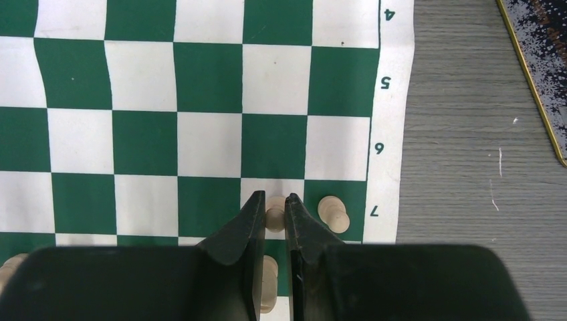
### Depth of the point at x=174, y=79 from the viewer, in millimeters?
The depth is 160 mm.

### How much distance separates the camera from the point at x=186, y=210, in millimeters?
171 mm.

### Measure the straight-line distance from the point at x=47, y=79 to the point at x=321, y=86. Report lengths in millimeters.
approx 153 mm

### How far does the camera sit from the point at x=115, y=64, in millimeters?
I'd estimate 159 mm.

### Looking at this photo, what's the depth of the point at x=434, y=95, in millimeters?
It's roughly 165 mm from the lens.

### Q: distance between the point at x=186, y=210 and the point at x=174, y=79, in millimeters?
Looks like 75 mm.

### what is distance of the point at x=47, y=79 to the camera
Report lengths in millimeters.
159 mm or so.

### distance from camera to the point at x=247, y=210, in millimeters?
Looks like 113 mm.

